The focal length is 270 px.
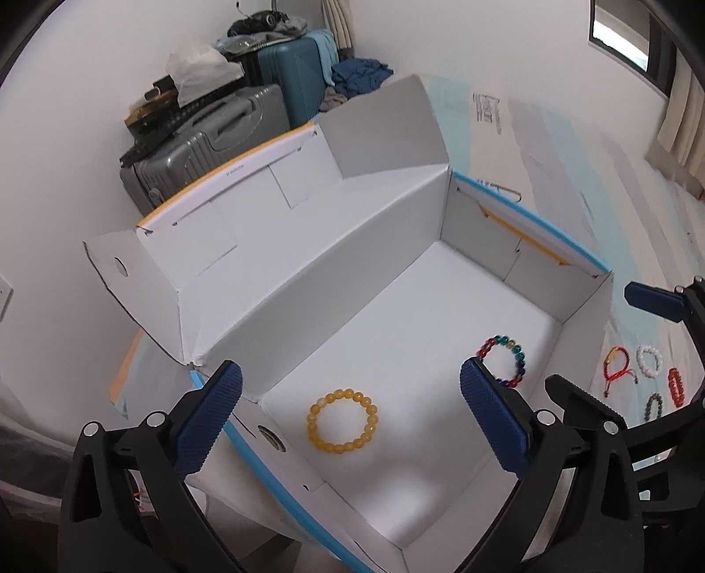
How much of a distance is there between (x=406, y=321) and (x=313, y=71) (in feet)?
2.802

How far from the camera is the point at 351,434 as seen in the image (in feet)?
0.782

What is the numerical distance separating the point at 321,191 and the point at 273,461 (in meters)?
0.404

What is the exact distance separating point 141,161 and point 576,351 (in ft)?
2.546

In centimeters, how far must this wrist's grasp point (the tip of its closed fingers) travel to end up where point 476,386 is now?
6.2

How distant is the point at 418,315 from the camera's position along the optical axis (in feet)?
1.019

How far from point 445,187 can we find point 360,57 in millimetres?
994

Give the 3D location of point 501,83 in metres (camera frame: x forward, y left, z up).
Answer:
(0.710, -0.595, 0.811)

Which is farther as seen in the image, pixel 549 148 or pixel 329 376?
pixel 549 148

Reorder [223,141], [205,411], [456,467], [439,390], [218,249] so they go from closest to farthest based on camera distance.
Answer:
1. [205,411]
2. [456,467]
3. [439,390]
4. [218,249]
5. [223,141]

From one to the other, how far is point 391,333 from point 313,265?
135mm

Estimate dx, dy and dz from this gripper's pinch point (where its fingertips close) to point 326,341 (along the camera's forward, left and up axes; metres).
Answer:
(0.172, 0.026, -0.023)

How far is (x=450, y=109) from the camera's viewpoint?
67.5 cm

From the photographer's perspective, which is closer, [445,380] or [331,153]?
[445,380]

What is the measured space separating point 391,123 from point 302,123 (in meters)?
0.560

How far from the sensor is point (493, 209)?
271 millimetres

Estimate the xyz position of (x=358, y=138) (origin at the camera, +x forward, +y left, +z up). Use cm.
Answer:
(36.7, -1.3, 23.0)

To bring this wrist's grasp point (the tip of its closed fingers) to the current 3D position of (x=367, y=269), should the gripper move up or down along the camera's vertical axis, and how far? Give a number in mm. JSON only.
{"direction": "up", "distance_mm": 55}

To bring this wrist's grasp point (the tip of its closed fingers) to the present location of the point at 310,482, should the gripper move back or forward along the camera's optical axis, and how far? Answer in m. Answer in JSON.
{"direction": "forward", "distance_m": 0.051}

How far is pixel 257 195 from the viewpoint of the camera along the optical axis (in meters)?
0.383

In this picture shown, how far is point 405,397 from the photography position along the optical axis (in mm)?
258

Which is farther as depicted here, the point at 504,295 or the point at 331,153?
the point at 331,153

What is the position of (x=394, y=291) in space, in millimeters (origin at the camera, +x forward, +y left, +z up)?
(333, -55, -2)

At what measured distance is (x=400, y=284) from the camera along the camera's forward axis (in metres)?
0.338

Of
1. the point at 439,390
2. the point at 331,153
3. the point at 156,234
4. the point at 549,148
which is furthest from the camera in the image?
the point at 549,148

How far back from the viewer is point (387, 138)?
1.076 feet

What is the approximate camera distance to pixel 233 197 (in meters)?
0.362
